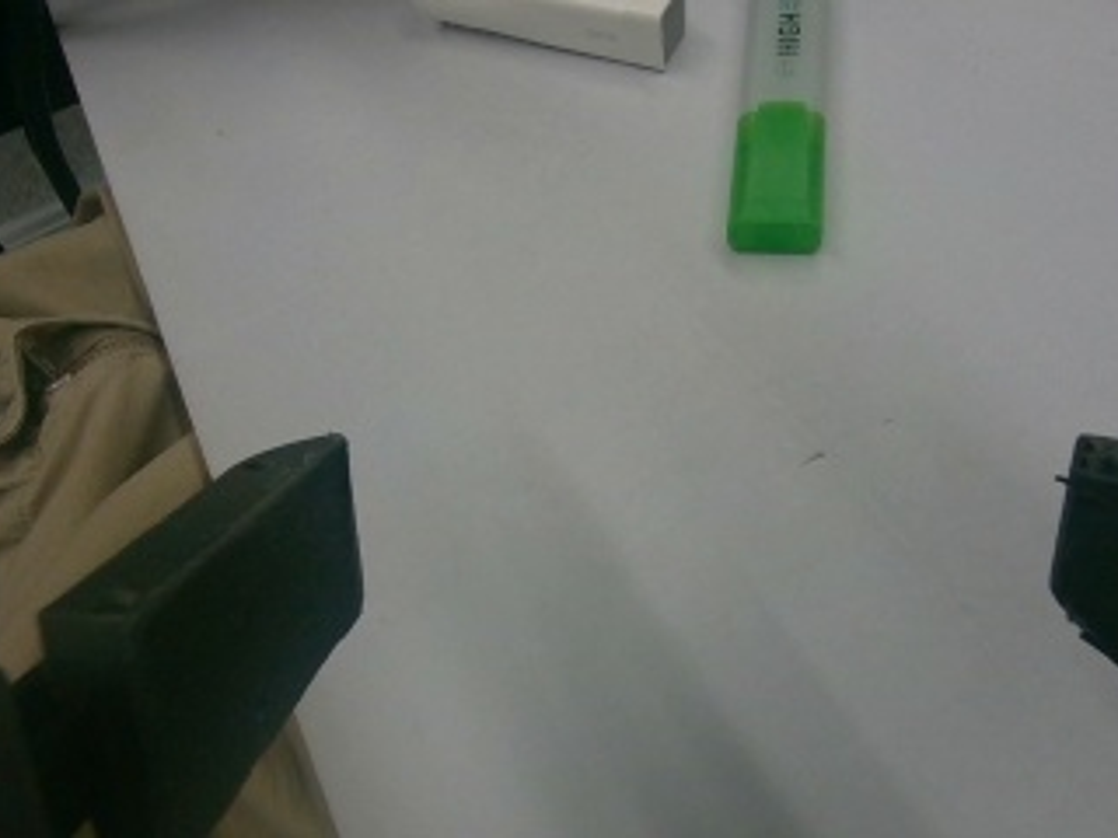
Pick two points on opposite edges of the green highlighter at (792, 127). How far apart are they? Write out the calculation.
Real size: about 2.2 cm
Opposite edges: (738, 127), (822, 127)
Apparent size = 822 - 738 = 84 px
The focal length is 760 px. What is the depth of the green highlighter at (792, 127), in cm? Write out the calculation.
Depth = focal length * real size / apparent size = 760 * 2.2 / 84 = 19.9 cm
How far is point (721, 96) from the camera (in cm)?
23.1
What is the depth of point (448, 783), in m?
0.14
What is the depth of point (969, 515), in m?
0.16
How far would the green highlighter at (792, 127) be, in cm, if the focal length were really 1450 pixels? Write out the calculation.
Depth = focal length * real size / apparent size = 1450 * 2.2 / 84 = 38.0 cm
